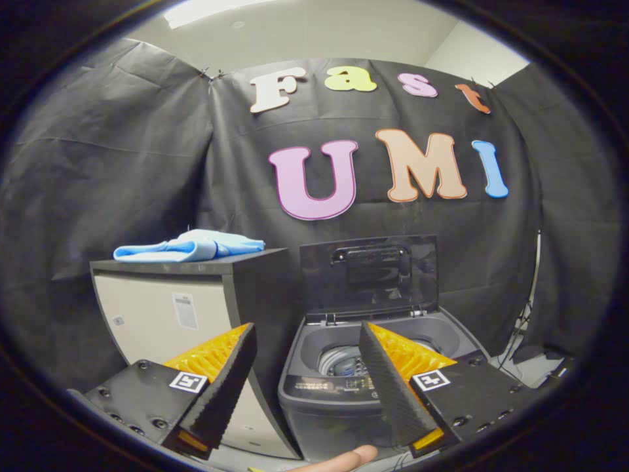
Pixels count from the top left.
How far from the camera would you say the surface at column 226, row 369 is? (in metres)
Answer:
0.076
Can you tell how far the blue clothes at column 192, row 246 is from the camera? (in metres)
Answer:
0.253
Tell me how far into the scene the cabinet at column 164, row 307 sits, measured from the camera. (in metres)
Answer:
0.241
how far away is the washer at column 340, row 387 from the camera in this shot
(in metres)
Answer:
0.255
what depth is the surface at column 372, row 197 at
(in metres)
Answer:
0.690
